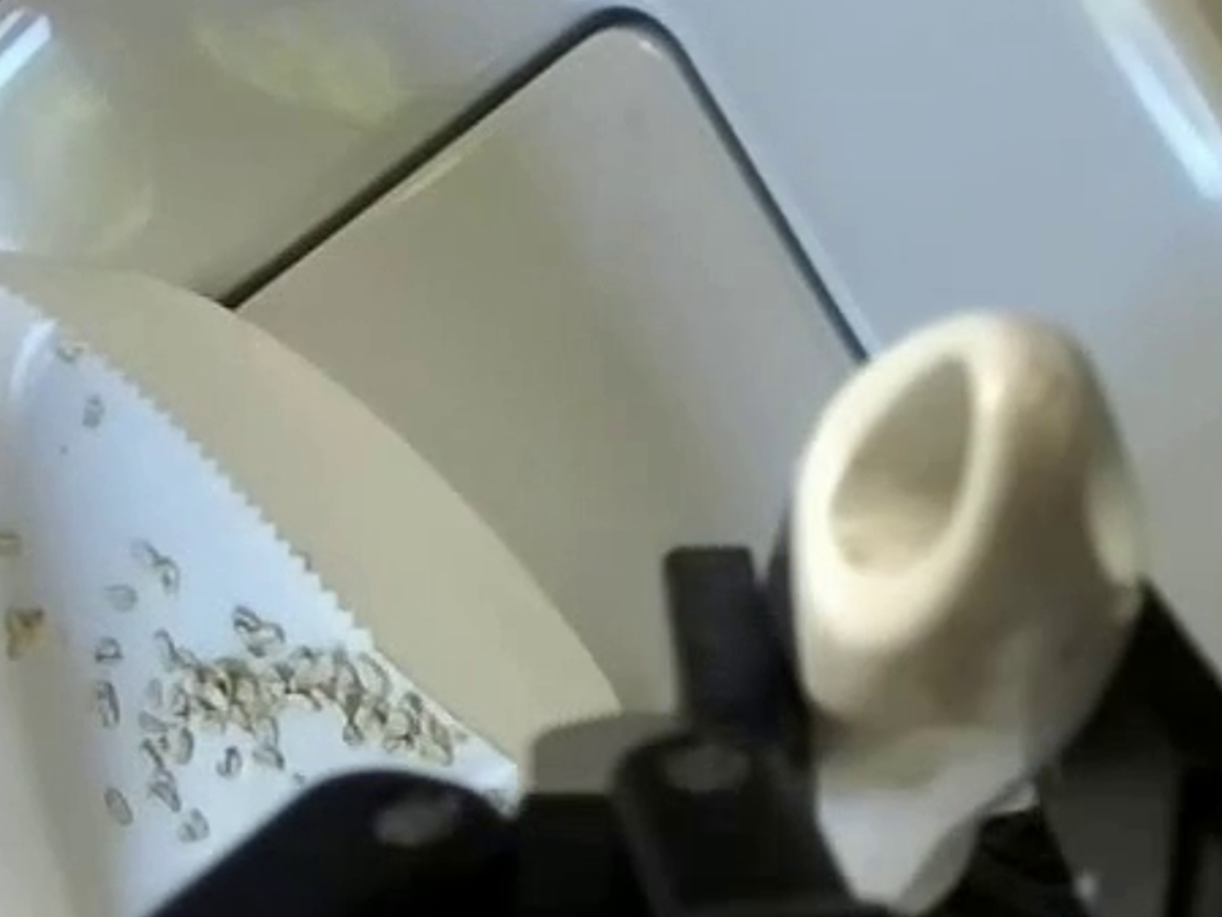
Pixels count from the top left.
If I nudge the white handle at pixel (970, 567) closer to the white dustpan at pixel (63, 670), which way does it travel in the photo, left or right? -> left
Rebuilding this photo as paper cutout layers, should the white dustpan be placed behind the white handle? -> yes
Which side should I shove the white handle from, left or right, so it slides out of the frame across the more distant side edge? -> right
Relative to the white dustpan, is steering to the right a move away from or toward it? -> away from
